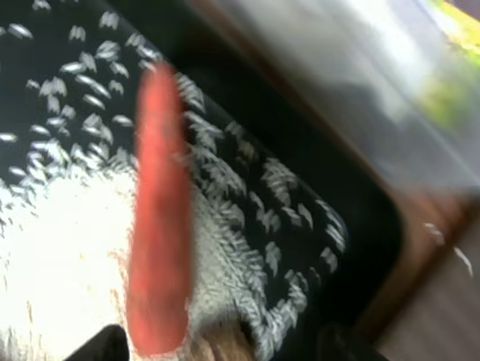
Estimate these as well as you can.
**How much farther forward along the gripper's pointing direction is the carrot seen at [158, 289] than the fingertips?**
Roughly 5.9 centimeters

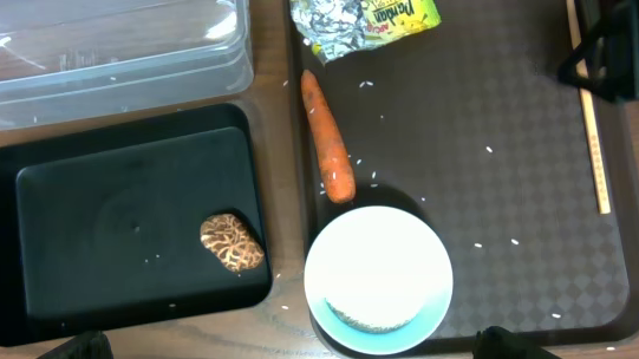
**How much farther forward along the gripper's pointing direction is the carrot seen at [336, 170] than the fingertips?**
Roughly 25.6 centimeters

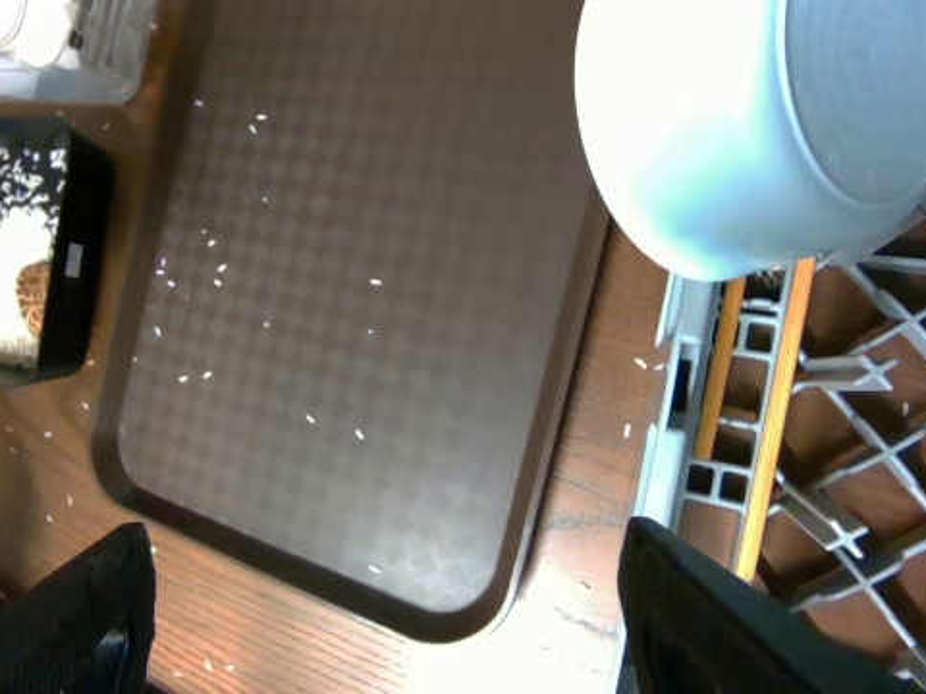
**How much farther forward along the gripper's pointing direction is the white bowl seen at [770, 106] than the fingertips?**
Roughly 9.0 centimeters

